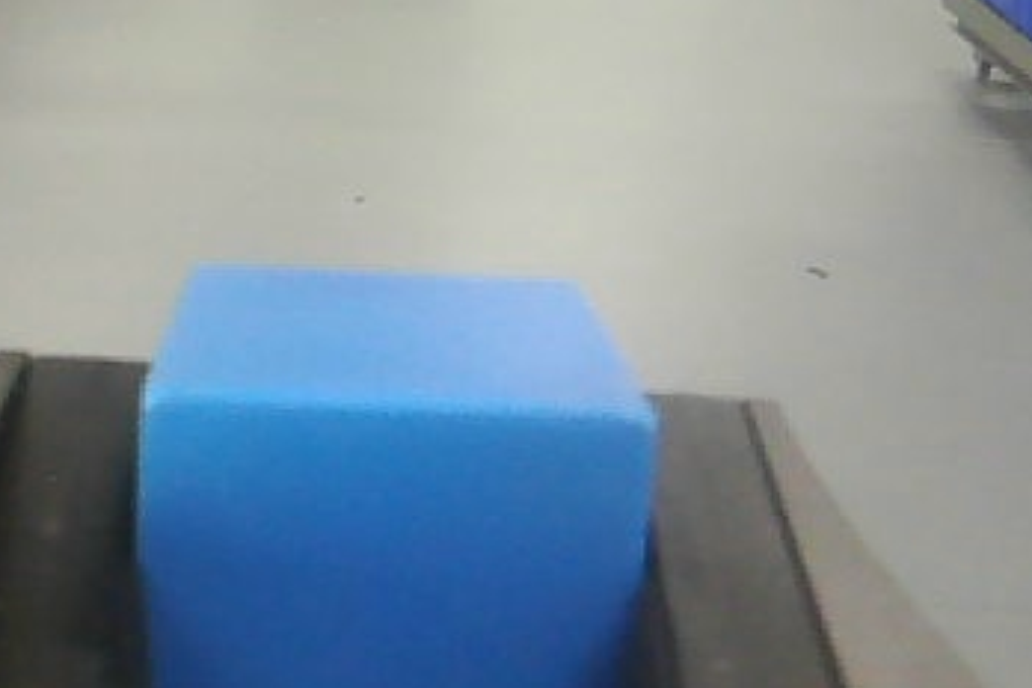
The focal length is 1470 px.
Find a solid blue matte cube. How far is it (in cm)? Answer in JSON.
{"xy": [398, 467], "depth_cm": 9.6}
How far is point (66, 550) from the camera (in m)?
0.095
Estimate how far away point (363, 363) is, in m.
0.098
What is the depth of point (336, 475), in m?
0.096
